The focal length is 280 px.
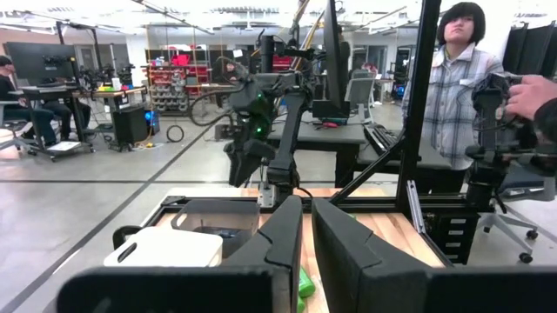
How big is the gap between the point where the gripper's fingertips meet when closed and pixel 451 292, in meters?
0.075

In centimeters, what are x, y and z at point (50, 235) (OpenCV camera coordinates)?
(-151.8, 49.7, 183.1)

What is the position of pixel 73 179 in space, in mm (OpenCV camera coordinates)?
(-1887, 181, 2537)

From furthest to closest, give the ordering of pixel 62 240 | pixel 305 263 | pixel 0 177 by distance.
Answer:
pixel 0 177 > pixel 62 240 > pixel 305 263

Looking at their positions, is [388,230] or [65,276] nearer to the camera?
[388,230]

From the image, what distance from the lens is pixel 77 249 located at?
1.712 metres

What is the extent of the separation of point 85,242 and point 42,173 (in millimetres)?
1398

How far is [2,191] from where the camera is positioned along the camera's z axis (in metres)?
2.325

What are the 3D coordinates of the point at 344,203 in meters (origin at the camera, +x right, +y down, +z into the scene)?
(0.165, 0.116, 0.737)

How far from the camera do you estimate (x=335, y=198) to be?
28.67 inches

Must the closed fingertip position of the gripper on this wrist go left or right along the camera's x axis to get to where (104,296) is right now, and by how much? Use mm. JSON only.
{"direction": "left", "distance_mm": 33}

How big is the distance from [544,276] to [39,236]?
244.3 centimetres

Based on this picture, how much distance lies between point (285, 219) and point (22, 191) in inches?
123.06

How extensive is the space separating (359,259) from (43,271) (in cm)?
209.1

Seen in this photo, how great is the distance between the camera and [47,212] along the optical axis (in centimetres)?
205.6

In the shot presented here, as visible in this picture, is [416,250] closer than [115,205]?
Yes

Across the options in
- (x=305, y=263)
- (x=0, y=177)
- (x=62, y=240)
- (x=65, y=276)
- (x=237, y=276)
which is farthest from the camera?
(x=0, y=177)

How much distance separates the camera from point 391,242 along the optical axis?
1.983 feet

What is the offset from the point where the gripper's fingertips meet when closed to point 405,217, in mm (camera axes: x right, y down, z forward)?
(294, 124, 578)

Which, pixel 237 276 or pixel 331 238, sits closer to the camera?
pixel 237 276

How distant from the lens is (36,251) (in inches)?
66.49

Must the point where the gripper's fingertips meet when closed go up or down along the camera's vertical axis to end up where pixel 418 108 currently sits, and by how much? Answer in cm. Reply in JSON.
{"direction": "up", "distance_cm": 14.1}

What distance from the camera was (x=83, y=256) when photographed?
165.8 centimetres

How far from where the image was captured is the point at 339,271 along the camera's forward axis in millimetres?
73

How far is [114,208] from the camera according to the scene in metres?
2.128

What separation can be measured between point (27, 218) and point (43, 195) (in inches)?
14.02

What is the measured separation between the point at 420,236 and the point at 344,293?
2.089ft
